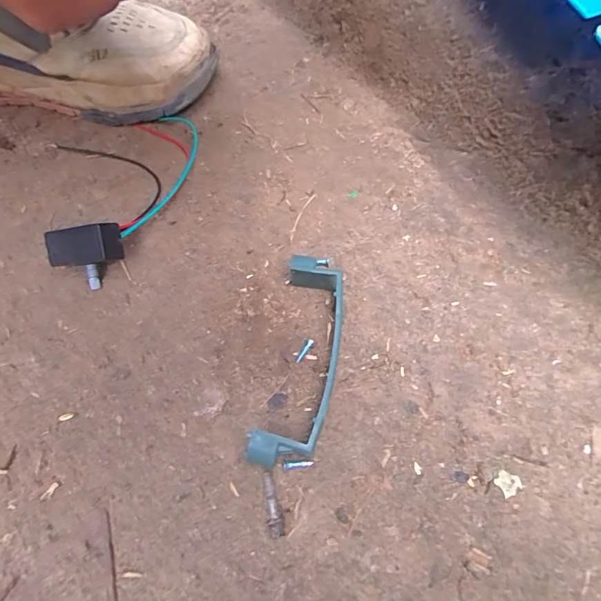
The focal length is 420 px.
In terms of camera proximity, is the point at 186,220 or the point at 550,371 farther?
the point at 186,220

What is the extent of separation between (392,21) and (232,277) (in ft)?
0.715

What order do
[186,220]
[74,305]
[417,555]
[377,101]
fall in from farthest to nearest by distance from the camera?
1. [377,101]
2. [186,220]
3. [74,305]
4. [417,555]

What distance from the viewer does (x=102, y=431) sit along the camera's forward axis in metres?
0.230

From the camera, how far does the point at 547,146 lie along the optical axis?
10.11 inches

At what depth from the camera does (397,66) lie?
314 millimetres

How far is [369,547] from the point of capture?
0.203 meters

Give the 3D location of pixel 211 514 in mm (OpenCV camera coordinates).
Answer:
(-45, 107, 210)

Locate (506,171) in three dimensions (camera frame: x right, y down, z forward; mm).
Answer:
(139, -87, 282)

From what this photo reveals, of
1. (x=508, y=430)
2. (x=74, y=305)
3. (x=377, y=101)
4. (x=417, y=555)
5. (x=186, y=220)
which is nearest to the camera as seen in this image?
(x=417, y=555)

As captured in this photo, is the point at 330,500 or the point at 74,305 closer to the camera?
the point at 330,500

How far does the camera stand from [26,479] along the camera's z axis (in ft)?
0.715

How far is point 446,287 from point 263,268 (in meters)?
0.119

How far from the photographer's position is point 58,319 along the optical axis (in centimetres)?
26.1

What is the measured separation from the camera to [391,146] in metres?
0.323

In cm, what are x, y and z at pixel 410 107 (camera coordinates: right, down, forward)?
(8.4, -14.8, 32.1)

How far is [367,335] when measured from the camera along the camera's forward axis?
0.830ft

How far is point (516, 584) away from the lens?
0.194 m

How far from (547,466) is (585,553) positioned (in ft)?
0.130

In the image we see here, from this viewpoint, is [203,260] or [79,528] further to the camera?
[203,260]

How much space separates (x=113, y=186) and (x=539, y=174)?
0.971 feet

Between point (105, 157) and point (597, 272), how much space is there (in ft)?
1.171

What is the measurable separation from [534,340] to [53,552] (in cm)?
28.1
